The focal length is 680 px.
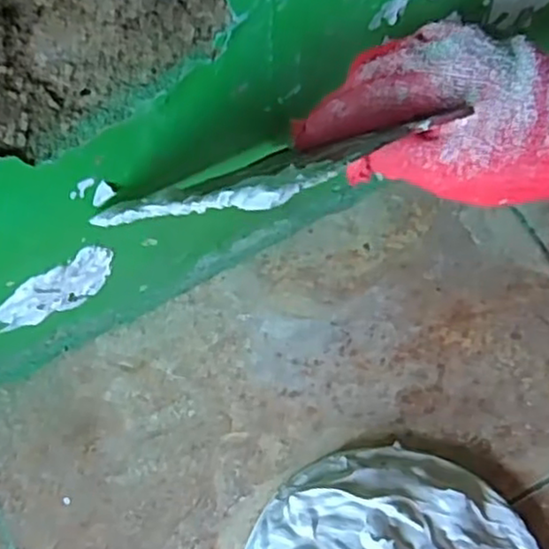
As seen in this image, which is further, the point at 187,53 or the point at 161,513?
the point at 161,513

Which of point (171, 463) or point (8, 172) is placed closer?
point (8, 172)

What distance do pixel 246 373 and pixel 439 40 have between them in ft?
0.740

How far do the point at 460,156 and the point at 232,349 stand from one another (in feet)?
0.655

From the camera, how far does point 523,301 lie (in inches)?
18.36

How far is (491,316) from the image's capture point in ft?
1.512

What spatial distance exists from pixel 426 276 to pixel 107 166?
234mm

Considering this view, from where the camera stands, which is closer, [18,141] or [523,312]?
[18,141]

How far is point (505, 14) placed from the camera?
425 mm

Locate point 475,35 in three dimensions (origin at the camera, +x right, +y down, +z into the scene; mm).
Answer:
(87, -102, 314)

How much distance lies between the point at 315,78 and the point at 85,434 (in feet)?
0.829

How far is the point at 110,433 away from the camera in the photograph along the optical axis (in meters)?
0.421

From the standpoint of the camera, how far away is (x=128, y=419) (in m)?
0.425

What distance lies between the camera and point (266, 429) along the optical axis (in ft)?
1.395

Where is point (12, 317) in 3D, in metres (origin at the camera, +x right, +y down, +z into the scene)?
(-0.155, 0.026, 0.397)

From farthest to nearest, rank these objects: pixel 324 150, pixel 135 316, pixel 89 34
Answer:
pixel 135 316 → pixel 324 150 → pixel 89 34

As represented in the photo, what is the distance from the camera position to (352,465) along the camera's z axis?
1.310 feet

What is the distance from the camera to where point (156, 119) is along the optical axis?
0.332 m

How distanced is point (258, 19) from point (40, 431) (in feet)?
0.905

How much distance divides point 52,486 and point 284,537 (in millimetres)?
149

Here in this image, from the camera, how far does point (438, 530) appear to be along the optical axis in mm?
374

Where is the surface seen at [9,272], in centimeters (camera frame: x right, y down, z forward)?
(-14.5, 0.0, 36.9)

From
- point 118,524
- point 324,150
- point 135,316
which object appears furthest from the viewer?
point 135,316
